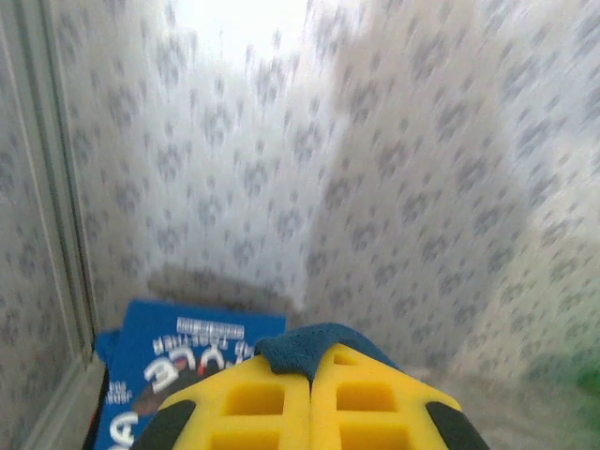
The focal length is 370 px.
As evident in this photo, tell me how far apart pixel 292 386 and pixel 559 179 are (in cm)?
57.8

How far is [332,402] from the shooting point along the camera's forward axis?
0.06 meters

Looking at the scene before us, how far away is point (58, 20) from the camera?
0.39m

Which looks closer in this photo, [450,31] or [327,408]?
[327,408]

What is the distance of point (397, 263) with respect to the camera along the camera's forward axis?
23.25 inches

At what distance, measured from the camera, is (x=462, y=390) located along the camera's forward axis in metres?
0.72

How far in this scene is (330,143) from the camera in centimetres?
47.7

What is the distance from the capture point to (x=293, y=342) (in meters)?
0.08

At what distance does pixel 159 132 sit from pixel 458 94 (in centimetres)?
37.5

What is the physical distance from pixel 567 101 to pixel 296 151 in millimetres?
343

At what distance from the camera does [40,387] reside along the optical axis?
55.9cm

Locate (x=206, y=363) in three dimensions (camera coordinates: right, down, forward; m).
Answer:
(-0.124, 0.175, 0.466)

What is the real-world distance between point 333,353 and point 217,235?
1.620 feet

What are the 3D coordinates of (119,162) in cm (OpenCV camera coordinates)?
(-24.7, -8.4, 48.7)

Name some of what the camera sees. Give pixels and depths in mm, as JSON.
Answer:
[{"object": "bright blue t-shirt", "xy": [178, 361], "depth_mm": 451}]

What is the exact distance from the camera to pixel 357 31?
40.5cm

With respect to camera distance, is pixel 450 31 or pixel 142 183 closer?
pixel 450 31

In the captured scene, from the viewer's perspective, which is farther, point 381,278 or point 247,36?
point 381,278
